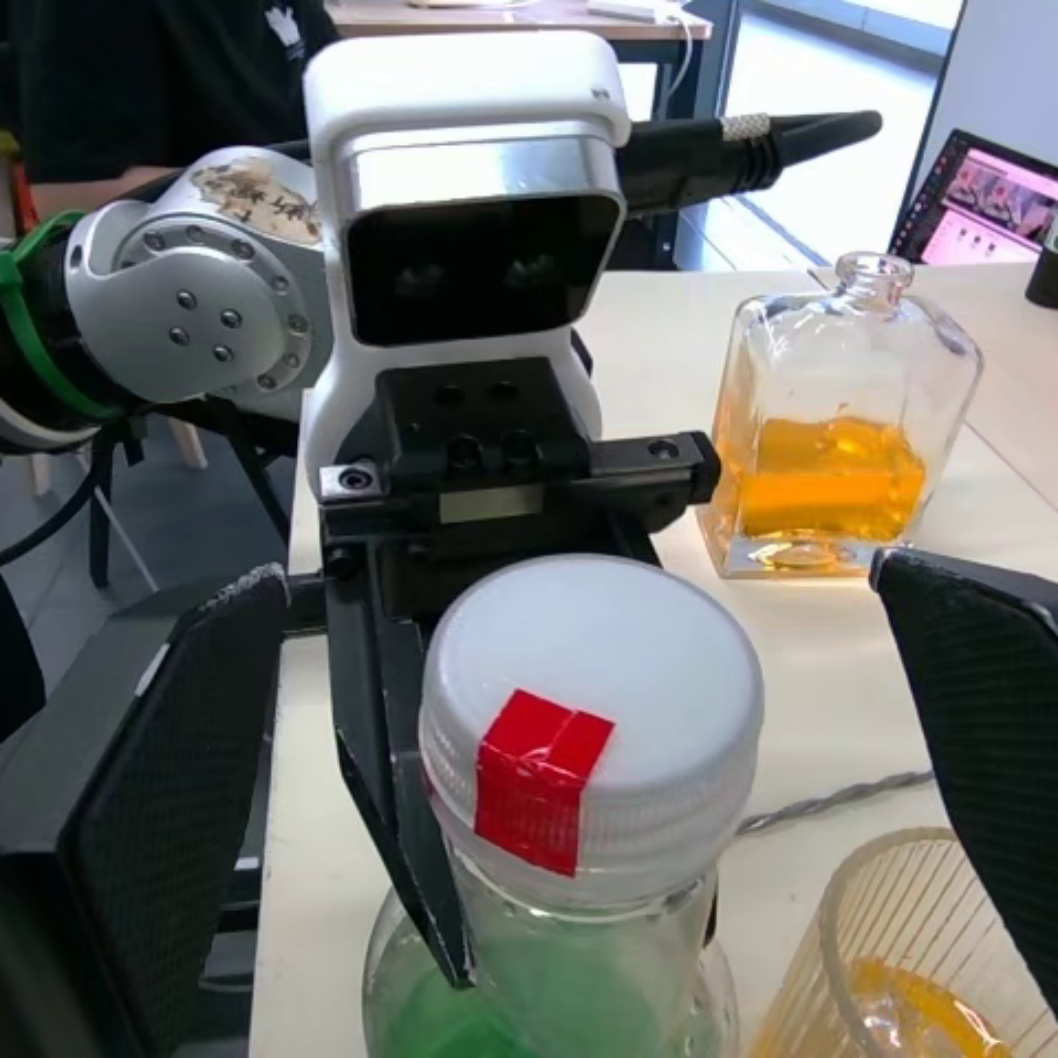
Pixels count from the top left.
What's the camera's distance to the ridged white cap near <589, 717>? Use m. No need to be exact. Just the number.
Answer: 0.08
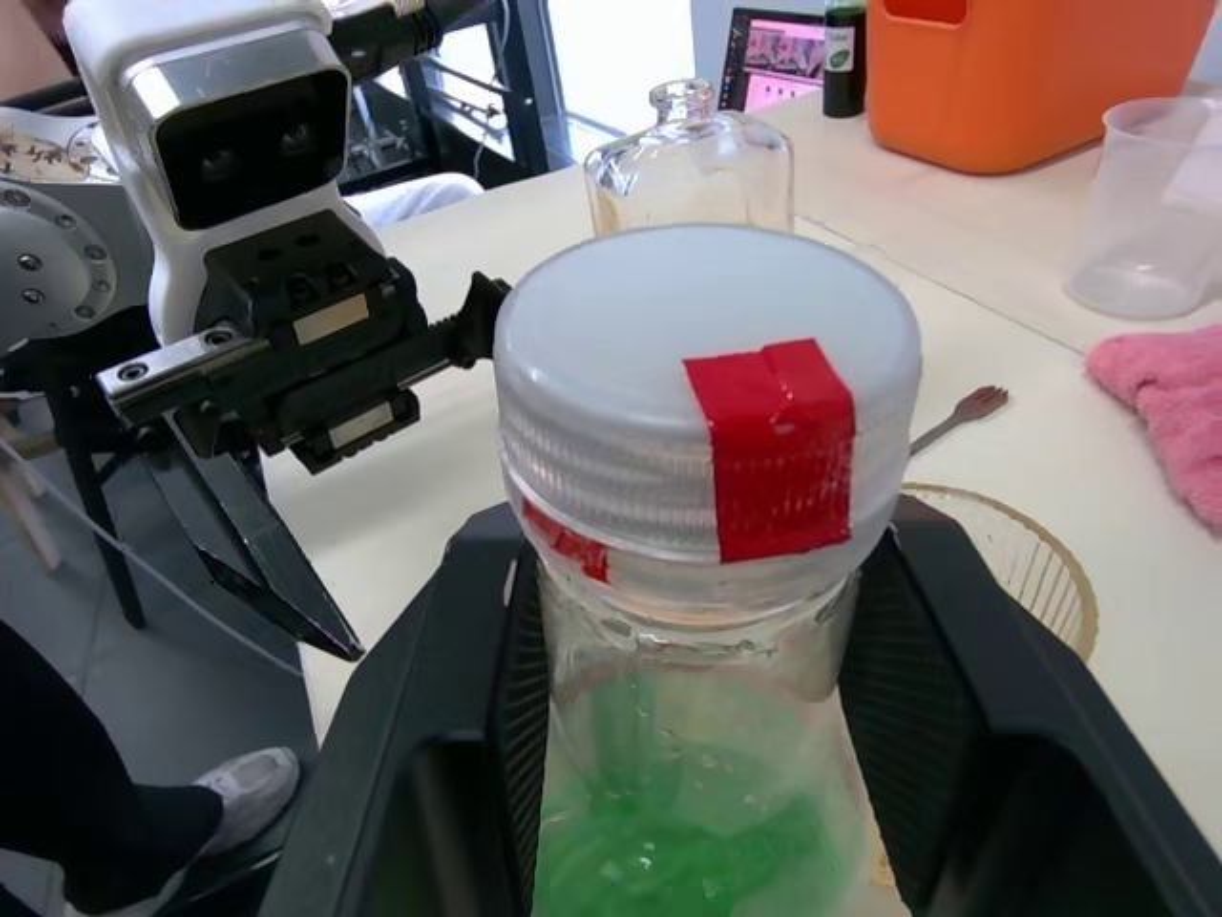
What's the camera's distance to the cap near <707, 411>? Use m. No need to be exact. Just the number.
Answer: 0.06
